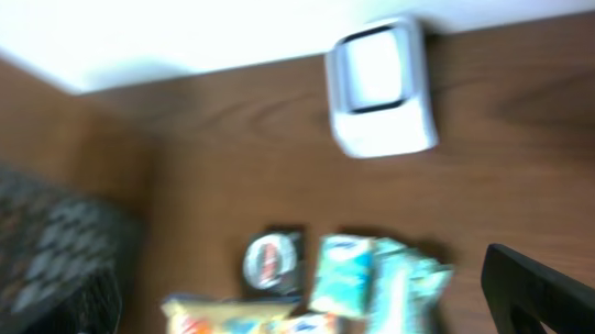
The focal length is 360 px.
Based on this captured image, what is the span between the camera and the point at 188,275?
0.480 meters

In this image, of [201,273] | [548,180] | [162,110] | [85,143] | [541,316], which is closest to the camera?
[541,316]

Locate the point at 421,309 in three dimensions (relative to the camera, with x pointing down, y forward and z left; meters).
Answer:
(0.119, 0.303, -0.104)

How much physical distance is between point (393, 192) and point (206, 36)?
0.352 meters

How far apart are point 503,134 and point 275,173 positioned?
261 millimetres

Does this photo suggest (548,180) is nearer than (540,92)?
Yes

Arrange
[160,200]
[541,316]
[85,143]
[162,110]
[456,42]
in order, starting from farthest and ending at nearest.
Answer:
[85,143]
[162,110]
[160,200]
[456,42]
[541,316]

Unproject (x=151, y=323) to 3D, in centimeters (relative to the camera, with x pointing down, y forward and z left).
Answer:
(21.2, 48.2, 19.8)

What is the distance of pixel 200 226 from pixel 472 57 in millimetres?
401

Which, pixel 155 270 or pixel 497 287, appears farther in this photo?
pixel 155 270

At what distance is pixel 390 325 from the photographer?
0.992 feet

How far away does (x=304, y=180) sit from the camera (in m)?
0.443

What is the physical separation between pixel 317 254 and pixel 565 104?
0.283 meters

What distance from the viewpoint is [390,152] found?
1.271ft

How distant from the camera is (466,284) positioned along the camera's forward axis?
12.68 inches

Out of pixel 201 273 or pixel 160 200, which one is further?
pixel 160 200

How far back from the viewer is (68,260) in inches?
17.41

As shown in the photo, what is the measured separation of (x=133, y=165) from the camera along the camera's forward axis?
627 millimetres

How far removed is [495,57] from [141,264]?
538 mm

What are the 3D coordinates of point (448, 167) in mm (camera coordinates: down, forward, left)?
(0, 365, -153)

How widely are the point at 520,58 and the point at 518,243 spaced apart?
18.9 cm

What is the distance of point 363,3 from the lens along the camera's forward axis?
1.303 ft

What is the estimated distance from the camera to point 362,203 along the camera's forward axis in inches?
15.58
